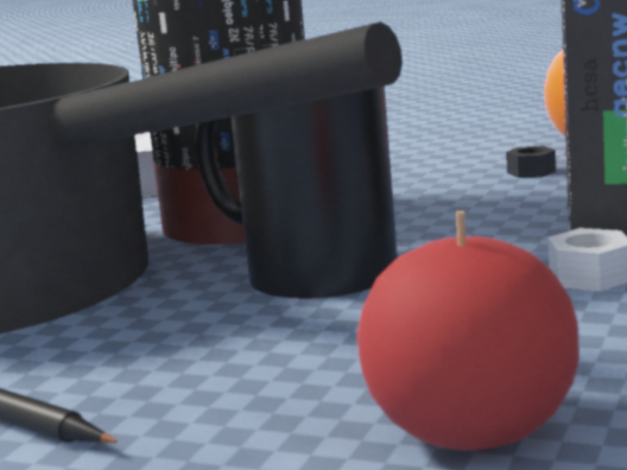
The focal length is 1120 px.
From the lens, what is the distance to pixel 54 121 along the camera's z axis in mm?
473

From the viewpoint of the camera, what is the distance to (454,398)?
1.035 ft

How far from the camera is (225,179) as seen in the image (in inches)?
22.54

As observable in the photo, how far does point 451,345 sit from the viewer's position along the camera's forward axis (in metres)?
0.313

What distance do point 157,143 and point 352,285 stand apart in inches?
6.11

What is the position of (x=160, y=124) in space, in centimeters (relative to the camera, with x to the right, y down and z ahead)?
(-5.9, -4.3, 43.9)

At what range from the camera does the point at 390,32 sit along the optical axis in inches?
14.90

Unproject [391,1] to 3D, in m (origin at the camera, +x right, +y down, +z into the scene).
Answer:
(0.131, -0.394, 1.883)

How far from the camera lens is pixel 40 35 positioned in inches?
71.80

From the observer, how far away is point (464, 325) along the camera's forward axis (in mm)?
313

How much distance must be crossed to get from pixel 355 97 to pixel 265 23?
0.107 metres

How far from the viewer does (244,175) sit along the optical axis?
0.493 meters

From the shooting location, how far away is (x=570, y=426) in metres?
0.353

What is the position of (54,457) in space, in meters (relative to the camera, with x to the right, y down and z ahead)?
(-0.083, 0.072, 0.368)
